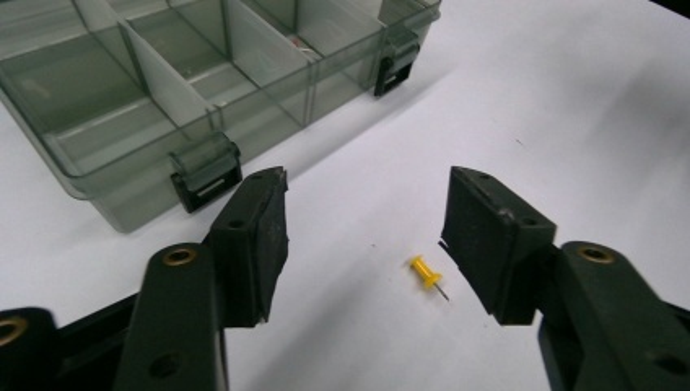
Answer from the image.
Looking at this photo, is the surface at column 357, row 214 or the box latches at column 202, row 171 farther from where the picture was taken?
the surface at column 357, row 214
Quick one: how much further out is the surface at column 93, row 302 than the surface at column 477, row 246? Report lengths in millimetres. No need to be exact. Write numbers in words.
thirty-seven millimetres
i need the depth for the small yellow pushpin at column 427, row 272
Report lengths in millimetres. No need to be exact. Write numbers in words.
one hundred forty-six millimetres
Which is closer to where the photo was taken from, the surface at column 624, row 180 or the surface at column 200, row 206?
the surface at column 200, row 206
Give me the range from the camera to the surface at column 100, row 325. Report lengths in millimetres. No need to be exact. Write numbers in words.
sixty-four millimetres
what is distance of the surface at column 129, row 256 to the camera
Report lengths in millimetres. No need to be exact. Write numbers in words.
one hundred thirty-five millimetres
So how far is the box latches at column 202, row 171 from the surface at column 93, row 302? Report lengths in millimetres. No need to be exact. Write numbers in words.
sixty millimetres
